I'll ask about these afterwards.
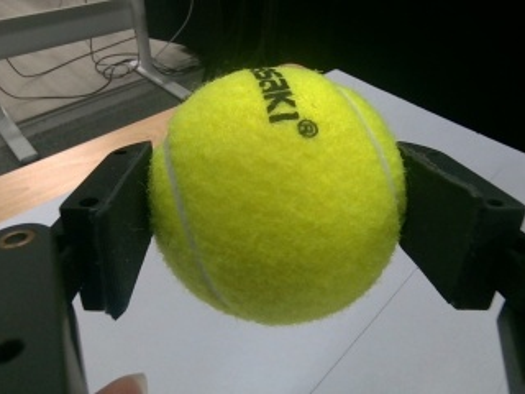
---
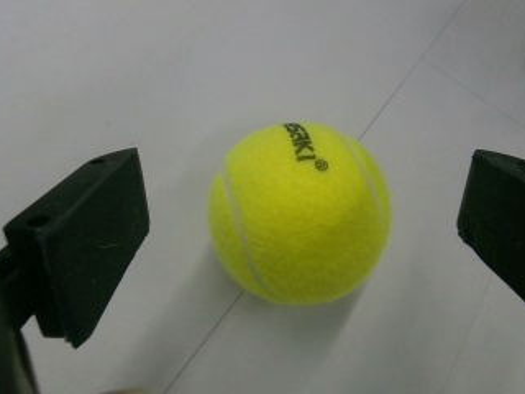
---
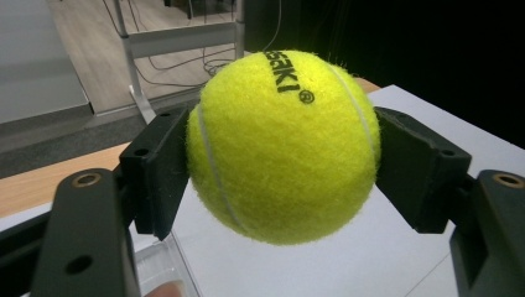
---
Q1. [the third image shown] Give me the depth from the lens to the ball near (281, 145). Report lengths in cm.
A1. approx. 7.9 centimeters

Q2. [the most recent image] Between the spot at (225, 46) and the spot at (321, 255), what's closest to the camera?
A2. the spot at (321, 255)

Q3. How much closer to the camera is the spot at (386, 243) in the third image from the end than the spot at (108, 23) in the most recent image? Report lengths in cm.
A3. 294.8 centimeters

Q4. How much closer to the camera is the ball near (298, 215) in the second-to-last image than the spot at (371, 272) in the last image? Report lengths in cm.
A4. 18.1 centimeters

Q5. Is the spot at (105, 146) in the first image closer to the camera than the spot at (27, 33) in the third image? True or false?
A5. true

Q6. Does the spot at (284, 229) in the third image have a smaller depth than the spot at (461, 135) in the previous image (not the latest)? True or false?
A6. true

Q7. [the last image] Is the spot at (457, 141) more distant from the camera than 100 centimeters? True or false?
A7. false

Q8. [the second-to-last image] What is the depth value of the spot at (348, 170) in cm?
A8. approx. 10.6 centimeters

